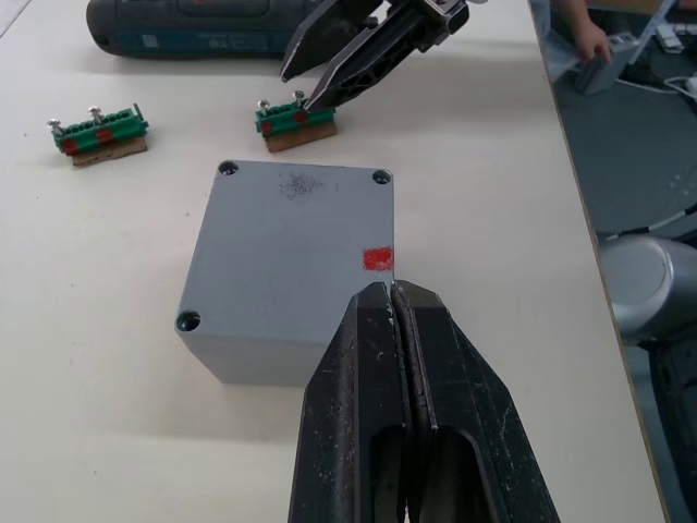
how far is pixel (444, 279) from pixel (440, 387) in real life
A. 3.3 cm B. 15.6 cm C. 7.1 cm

B

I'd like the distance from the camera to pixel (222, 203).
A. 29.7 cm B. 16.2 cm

B

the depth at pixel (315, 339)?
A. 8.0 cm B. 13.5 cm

B

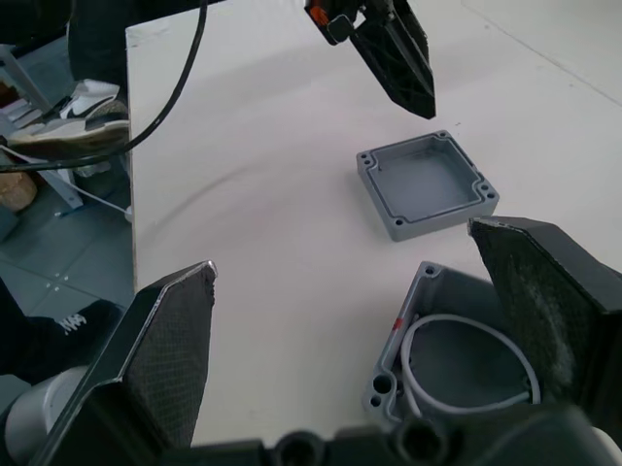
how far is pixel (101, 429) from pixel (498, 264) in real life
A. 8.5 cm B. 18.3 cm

A

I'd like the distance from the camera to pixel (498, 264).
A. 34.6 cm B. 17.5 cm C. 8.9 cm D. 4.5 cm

C

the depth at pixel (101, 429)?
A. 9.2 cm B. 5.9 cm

B

